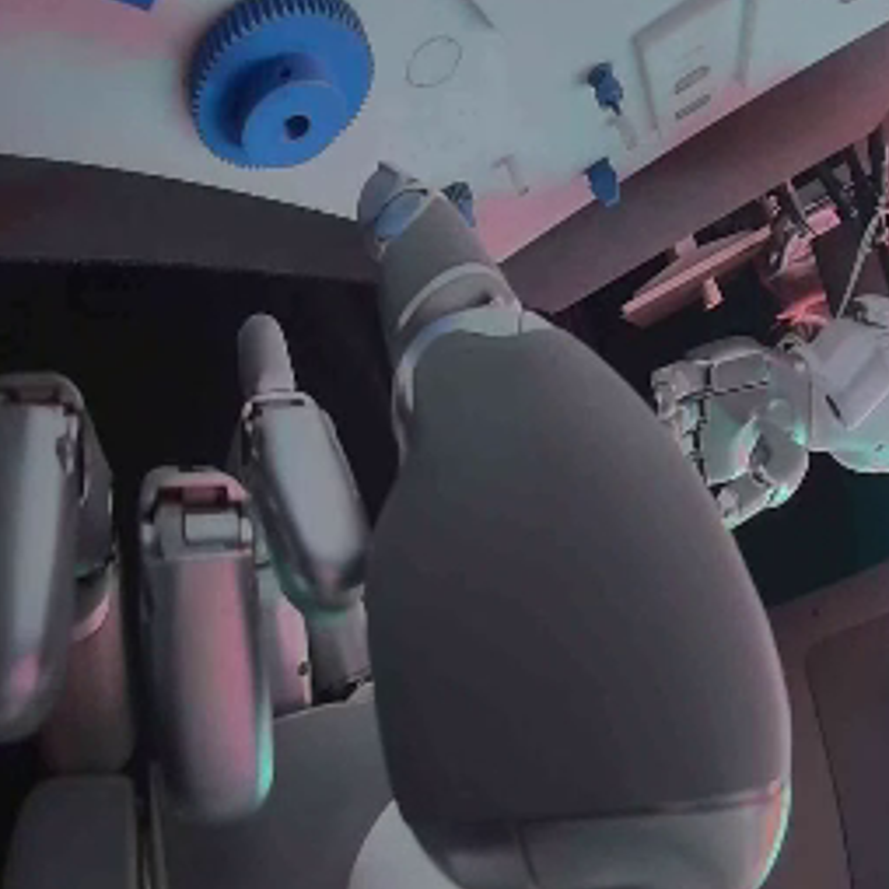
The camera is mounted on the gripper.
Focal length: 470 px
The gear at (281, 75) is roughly 2.3 in across.
